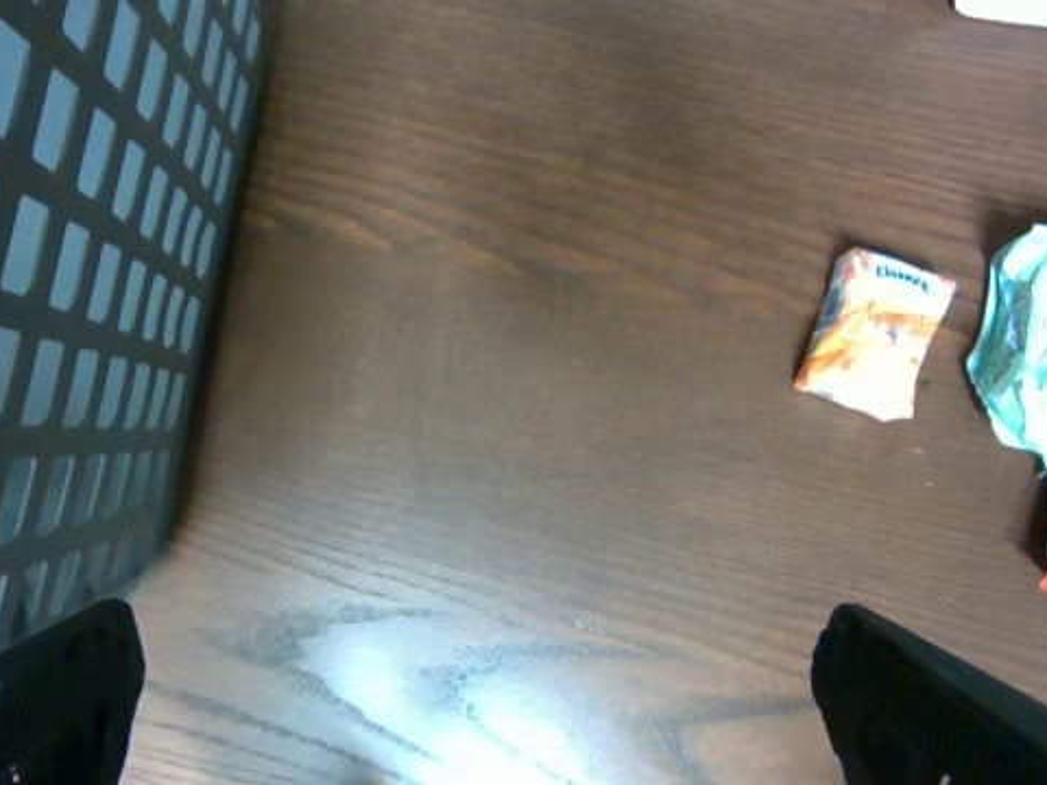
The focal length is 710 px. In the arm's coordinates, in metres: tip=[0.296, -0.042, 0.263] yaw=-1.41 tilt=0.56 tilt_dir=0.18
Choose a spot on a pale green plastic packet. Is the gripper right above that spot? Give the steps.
Pale green plastic packet: at (1041, 347)
Going straight down, the gripper lands at: (474, 516)
Gap right in the image ≈ 0.264 m
Gap up in the image ≈ 0.083 m
Image right, in the arm's axes = (cos(yaw), sin(yaw)) = (cos(-1.41), sin(-1.41)) = (0.160, -0.987)
Image up, in the arm's axes = (-sin(yaw), cos(yaw)) = (0.987, 0.160)
Move = gap right × image right + gap up × image up = 0.264 × (0.160, -0.987) + 0.083 × (0.987, 0.160) = (0.124, -0.247) m
Goal = tip + move = (0.296, -0.042) + (0.124, -0.247) = (0.420, -0.289) m
Distance to move = √(0.124² + (-0.247)²) = 0.276 m
Lined up (within 0.02 m)? 0.276 ≥ 0.02, so no
